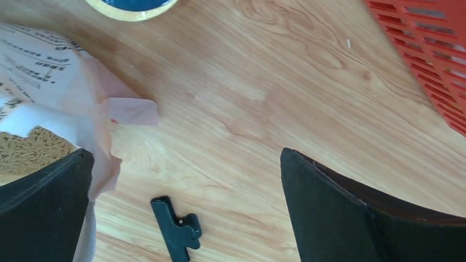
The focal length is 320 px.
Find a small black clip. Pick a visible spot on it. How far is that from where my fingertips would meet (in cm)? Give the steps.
Where the fingertips would meet: pixel (174, 155), depth ~ 14.9 cm
Small black clip: pixel (180, 229), depth ~ 35.7 cm
Forward = object depth - fingertip depth = 35.7 - 14.9 = 20.8 cm
Right of the fingertips ~ -0.2 cm
Down from the fingertips ~ 10.8 cm
Total distance = sqrt(forward**2 + right**2 + down**2) = sqrt(20.8**2 + (-0.2)**2 + 10.8**2) = 23.4 cm
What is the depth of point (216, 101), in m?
0.322
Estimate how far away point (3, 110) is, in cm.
15.2
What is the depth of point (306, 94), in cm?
32.7
